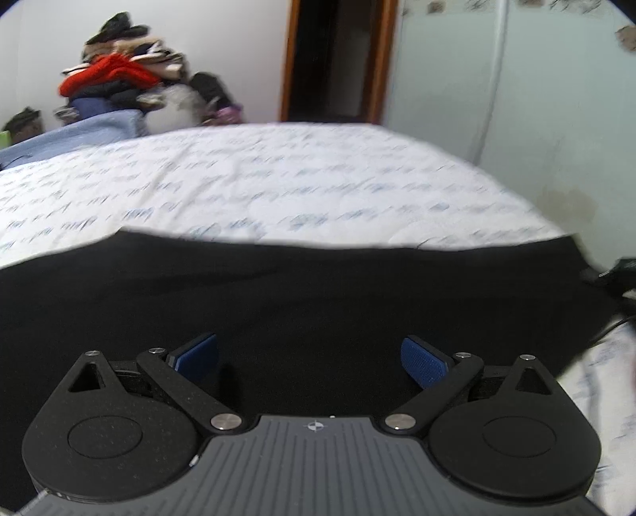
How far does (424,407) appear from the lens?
0.217 ft

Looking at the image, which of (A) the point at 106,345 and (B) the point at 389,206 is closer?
(A) the point at 106,345

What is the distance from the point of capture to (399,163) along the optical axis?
46.1cm

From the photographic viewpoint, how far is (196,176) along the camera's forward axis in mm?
357

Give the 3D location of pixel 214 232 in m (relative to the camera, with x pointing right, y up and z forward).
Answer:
(-0.089, 0.033, 0.255)

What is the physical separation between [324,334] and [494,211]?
32.3cm

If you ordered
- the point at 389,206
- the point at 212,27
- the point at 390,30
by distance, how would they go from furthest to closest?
the point at 212,27, the point at 390,30, the point at 389,206

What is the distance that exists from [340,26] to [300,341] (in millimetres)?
4106

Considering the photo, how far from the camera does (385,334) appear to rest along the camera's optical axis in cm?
18.3

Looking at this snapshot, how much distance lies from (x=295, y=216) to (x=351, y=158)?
224 millimetres

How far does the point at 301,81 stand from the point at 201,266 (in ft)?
10.73

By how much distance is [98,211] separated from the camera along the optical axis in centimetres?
27.0

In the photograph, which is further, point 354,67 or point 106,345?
point 354,67

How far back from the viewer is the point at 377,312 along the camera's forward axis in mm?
197

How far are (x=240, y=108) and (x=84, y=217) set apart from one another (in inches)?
84.44

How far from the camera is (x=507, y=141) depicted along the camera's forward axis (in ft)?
2.10

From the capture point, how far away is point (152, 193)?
1.018 ft

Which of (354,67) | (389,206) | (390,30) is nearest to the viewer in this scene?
(389,206)

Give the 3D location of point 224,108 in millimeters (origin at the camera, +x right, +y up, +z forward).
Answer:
(-664, 1192, 1913)

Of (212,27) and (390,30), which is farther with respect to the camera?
(212,27)

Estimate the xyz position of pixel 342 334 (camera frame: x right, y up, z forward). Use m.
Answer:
(0.017, -0.040, 0.180)

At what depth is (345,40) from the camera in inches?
115.62

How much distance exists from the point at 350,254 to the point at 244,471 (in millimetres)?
207
